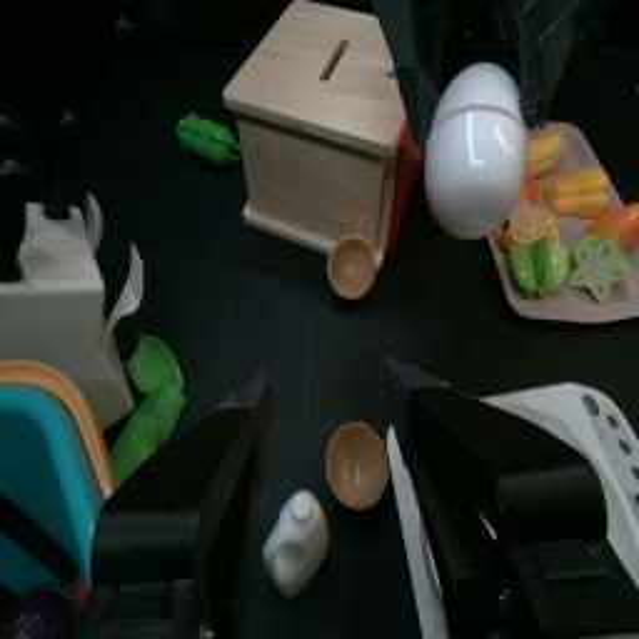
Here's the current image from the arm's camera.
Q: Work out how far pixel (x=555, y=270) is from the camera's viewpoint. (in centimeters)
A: About 38.5 cm.
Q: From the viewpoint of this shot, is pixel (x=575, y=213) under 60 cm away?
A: Yes.
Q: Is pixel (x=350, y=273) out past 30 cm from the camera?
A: Yes.
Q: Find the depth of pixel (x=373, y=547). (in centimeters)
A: About 29.0 cm.
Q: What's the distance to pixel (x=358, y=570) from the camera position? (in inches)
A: About 11.2 in.
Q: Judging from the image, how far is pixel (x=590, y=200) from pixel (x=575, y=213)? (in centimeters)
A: About 1.8 cm.
